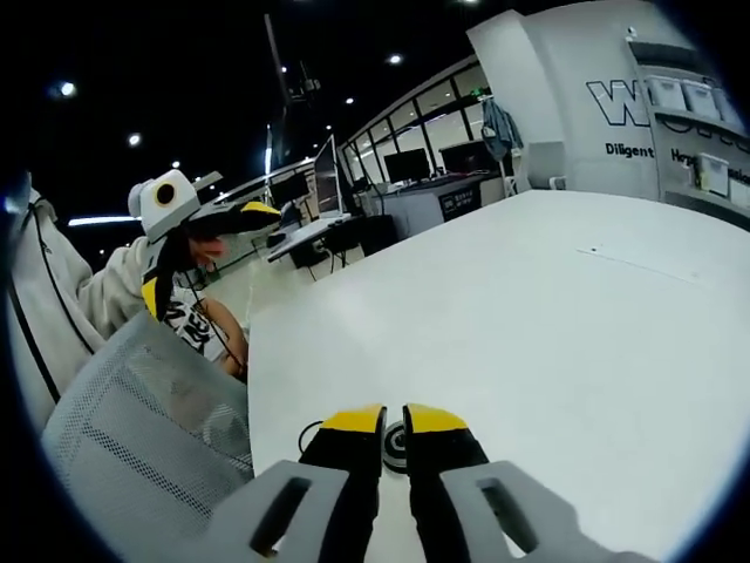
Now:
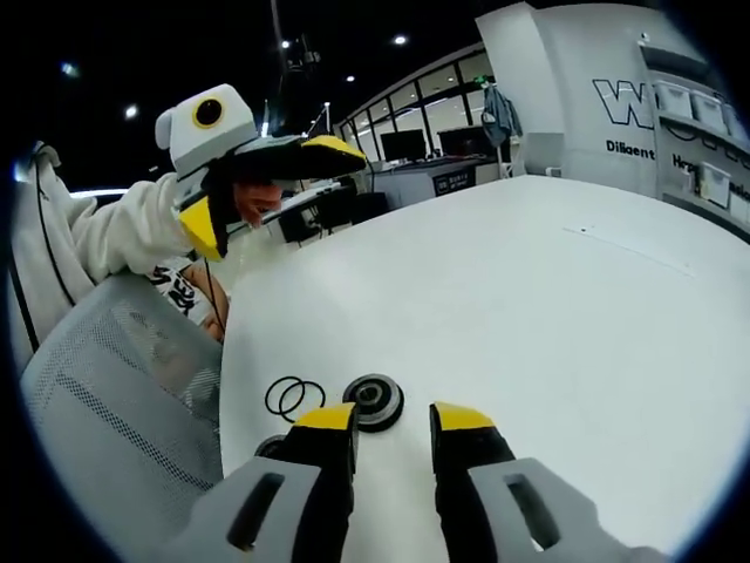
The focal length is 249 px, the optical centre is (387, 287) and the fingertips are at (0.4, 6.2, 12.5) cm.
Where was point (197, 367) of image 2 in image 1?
[214, 403]
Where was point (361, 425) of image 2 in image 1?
[389, 464]
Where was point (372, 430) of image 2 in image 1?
[399, 471]
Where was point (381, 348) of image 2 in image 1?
[396, 374]
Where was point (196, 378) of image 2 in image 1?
[213, 414]
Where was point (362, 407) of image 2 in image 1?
[393, 451]
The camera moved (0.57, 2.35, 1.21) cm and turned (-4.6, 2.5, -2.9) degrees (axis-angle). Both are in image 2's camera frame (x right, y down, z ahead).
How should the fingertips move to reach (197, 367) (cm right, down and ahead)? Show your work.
In image 1: (214, 403)
Lens distortion: too large to triangulate
Depth by eye ≈ 23.0 cm
Right of the camera ≈ -23.5 cm
Down from the camera ≈ 9.9 cm
From the fingertips = (right, down, depth) - fingertips = (-23.5, 9.9, 23.0) - (0.4, 6.2, 12.5) = (-23.9, 3.7, 10.5) cm
Is that point where the fingertips would close? no
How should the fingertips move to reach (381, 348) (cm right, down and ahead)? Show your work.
In image 1: (396, 374)
Lens distortion: too large to triangulate
Depth by eye ≈ 22.6 cm
Right of the camera ≈ -0.5 cm
Down from the camera ≈ 5.7 cm
From the fingertips = (right, down, depth) - fingertips = (-0.5, 5.7, 22.6) - (0.4, 6.2, 12.5) = (-0.9, -0.5, 10.1) cm
Is that point where the fingertips would close? no
